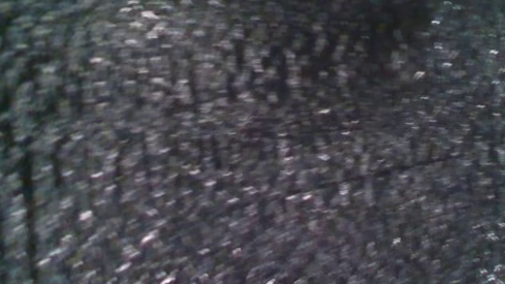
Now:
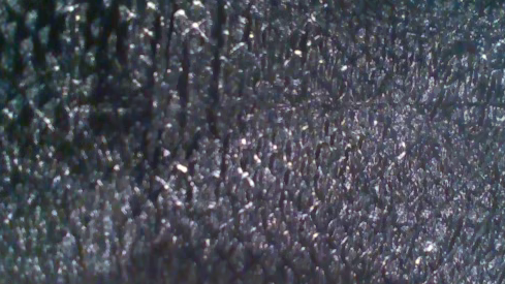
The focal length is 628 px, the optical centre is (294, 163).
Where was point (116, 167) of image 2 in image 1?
out of view
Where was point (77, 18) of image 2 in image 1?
out of view
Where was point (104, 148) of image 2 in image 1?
out of view
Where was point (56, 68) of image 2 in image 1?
out of view
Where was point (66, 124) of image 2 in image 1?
out of view
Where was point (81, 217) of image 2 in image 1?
out of view
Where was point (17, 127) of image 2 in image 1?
out of view
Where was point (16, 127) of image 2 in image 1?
out of view
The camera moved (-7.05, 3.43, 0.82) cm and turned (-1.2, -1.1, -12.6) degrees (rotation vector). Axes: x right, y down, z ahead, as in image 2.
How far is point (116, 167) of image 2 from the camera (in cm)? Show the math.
Same point in image 1: out of view, so can't triangulate
Depth by eye ≈ 23.7 cm
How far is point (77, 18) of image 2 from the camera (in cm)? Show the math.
Same point in image 1: out of view, so can't triangulate
Depth by eye ≈ 24.9 cm
